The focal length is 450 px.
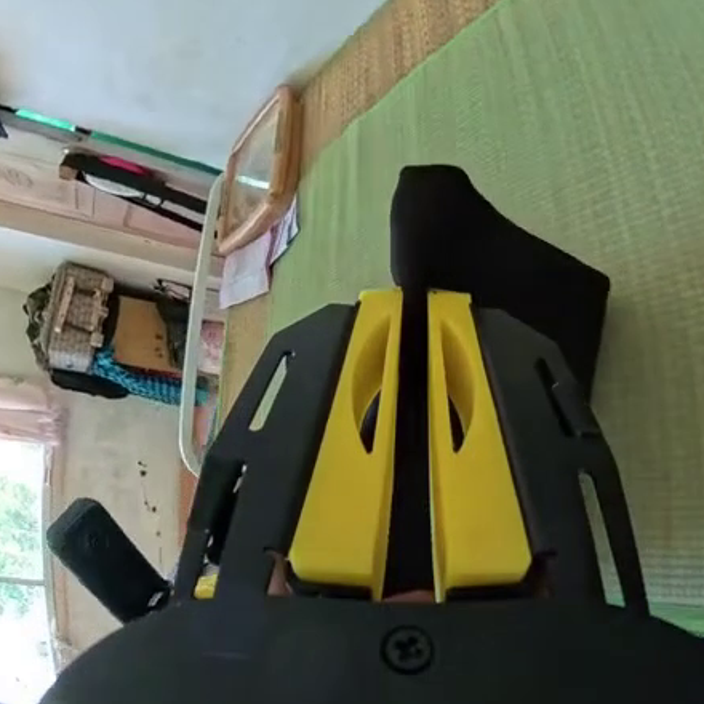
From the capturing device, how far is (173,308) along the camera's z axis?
8.929 ft

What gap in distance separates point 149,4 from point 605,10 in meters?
1.001

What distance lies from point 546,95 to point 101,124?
55.70 inches

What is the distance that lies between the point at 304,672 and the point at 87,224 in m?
2.644

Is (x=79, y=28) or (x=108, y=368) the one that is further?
(x=108, y=368)

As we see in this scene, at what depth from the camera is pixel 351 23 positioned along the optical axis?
887 millimetres

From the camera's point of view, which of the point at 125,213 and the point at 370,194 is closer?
the point at 370,194

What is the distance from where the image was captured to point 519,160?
490 millimetres

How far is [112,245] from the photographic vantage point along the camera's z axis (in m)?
2.248

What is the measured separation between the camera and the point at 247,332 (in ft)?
3.825

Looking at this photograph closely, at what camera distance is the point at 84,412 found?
2981 millimetres

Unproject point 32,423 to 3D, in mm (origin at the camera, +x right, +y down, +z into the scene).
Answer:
(-2243, 542, 2749)

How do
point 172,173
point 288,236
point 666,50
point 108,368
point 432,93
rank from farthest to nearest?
1. point 108,368
2. point 172,173
3. point 288,236
4. point 432,93
5. point 666,50

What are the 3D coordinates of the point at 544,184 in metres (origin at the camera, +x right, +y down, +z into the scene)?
(0.217, -0.188, 0.456)

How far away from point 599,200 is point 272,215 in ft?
2.694

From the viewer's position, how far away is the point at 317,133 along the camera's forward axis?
3.230ft

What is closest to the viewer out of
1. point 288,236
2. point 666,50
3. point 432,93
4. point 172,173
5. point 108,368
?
point 666,50

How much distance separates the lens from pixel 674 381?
1.076 feet

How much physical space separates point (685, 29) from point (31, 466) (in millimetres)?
3866

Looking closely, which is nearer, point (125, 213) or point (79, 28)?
point (79, 28)

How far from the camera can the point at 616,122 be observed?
378mm

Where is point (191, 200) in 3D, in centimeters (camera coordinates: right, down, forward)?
(-58.9, -52.5, 151.3)

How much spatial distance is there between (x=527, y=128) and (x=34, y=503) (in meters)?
3.731
